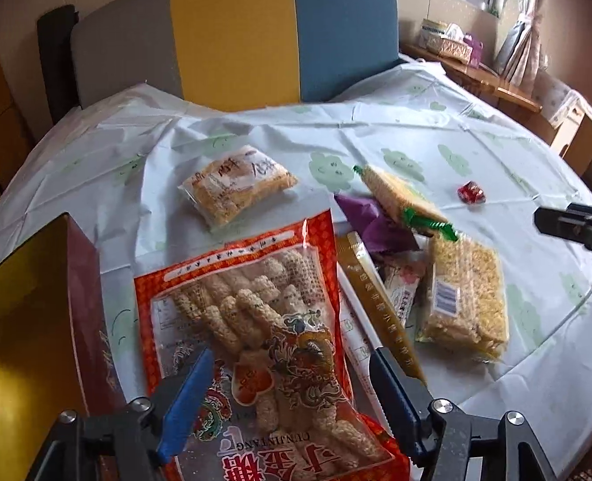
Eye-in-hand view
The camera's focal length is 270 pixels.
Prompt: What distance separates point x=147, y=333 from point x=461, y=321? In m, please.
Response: about 0.203 m

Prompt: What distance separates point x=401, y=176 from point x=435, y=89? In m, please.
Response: about 0.599 m

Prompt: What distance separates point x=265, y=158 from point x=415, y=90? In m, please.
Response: about 0.702 m

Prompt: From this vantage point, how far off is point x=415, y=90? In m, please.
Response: about 0.679 m

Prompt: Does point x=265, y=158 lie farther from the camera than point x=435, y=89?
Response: no

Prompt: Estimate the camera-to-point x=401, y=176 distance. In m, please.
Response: about 0.278 m

